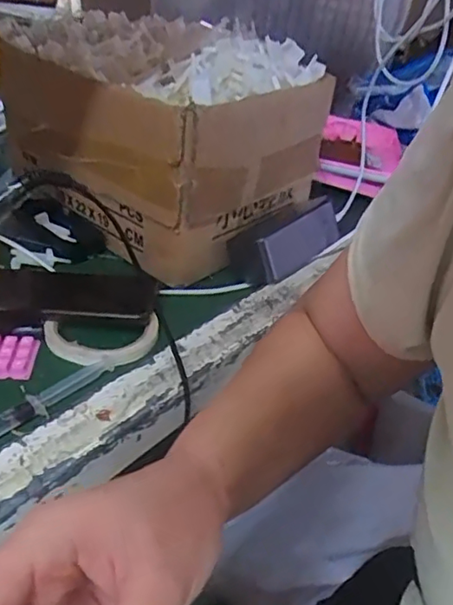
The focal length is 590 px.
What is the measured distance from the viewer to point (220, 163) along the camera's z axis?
54.5 centimetres

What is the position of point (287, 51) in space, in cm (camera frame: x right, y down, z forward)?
(6.8, -27.7, 65.6)

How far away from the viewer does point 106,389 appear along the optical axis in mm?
456

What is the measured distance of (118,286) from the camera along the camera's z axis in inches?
22.96

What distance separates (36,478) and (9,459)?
0.082 feet

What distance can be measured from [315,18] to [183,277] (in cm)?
58.3

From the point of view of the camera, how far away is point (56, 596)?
21.6 centimetres

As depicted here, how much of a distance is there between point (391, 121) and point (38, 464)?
0.709 metres

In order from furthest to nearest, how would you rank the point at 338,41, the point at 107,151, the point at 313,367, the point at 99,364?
the point at 338,41 > the point at 107,151 > the point at 99,364 > the point at 313,367

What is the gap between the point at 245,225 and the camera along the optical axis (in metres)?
0.630

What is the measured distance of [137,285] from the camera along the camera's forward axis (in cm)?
58.5

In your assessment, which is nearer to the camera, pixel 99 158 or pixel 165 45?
pixel 99 158

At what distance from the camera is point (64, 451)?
1.319ft

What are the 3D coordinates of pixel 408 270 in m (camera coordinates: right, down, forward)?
(0.087, -0.015, 0.282)

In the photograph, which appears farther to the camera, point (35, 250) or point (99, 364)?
point (35, 250)

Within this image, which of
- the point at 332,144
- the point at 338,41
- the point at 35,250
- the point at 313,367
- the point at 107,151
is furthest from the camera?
the point at 338,41

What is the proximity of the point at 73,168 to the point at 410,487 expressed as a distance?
1.778 feet

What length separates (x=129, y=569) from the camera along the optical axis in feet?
0.715

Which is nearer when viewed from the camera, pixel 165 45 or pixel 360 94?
pixel 165 45

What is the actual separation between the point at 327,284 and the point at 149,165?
21.9 centimetres

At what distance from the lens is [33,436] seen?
411 millimetres

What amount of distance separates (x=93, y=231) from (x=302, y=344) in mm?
344

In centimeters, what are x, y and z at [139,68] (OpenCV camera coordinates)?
(-9.1, -24.2, 61.1)
